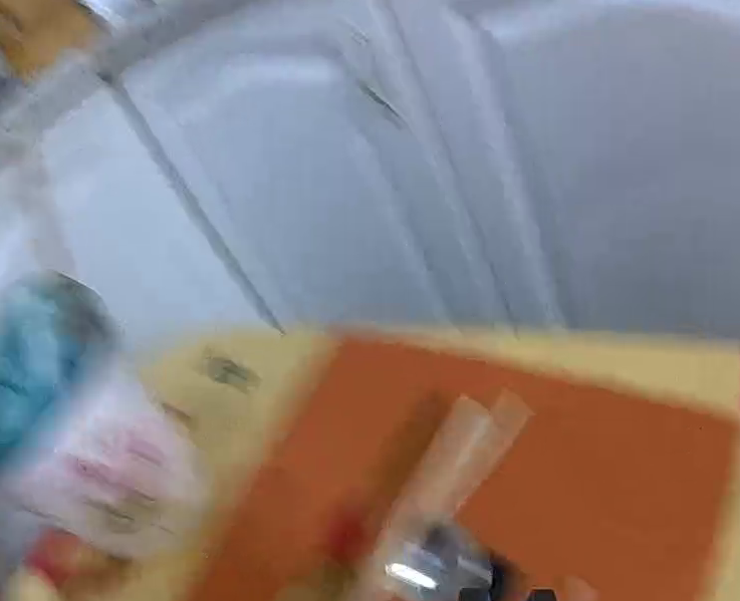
Please tell me the depth of the surface at 610,169 as seen from the camera. Report lengths in centimeters. Tell me briefly.

Seen from the camera, the surface at 610,169 lies at a depth of 54.5 centimeters.

Please tell me the depth of the surface at 695,226 as seen from the camera. Report lengths in centimeters. Tell me briefly.

Seen from the camera, the surface at 695,226 lies at a depth of 53.2 centimeters.

Please tell me the depth of the surface at 320,334 as seen from the camera. Report lengths in centimeters. Tell me briefly.

Seen from the camera, the surface at 320,334 lies at a depth of 43.3 centimeters.

Please tell me the depth of the surface at 434,66 as seen from the camera. Report lengths in centimeters. Tell me briefly.

Seen from the camera, the surface at 434,66 lies at a depth of 56.6 centimeters.

Please tell me the depth of the surface at 653,242 as seen from the camera. Report lengths in centimeters. Tell me briefly.

Seen from the camera, the surface at 653,242 lies at a depth of 57.2 centimeters.

Please tell me the depth of the surface at 556,76 as seen from the camera. Report lengths in centimeters. Tell me briefly.

Seen from the camera, the surface at 556,76 lies at a depth of 50.8 centimeters.

Depth to the surface at 589,6, please. Report lengths in centimeters. Tell me briefly.

The surface at 589,6 is at a depth of 44.5 centimeters.

